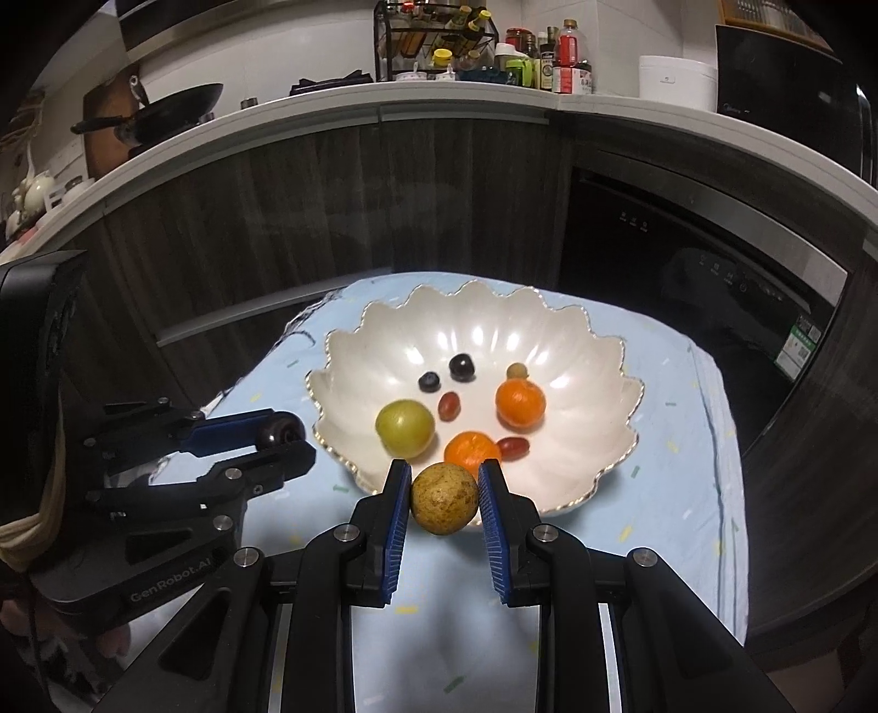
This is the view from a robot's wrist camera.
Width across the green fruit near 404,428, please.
Approximately 4.6 cm.
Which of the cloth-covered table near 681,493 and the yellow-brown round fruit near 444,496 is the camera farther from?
The cloth-covered table is farther.
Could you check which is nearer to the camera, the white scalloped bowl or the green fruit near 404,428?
The green fruit, I think.
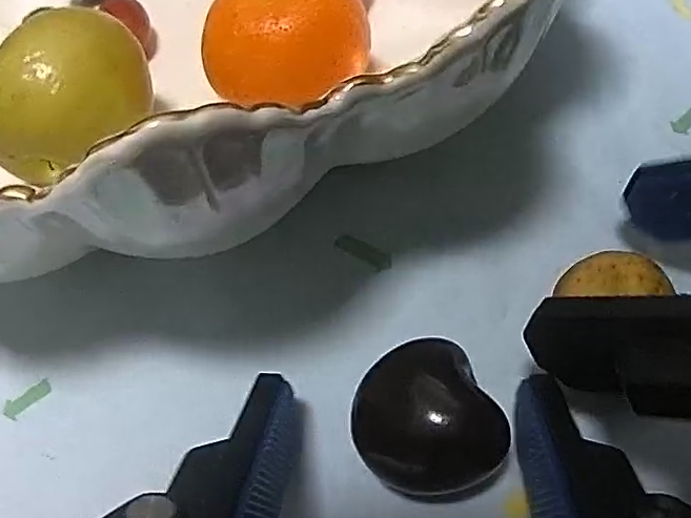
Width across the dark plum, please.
Approximately 2.5 cm.
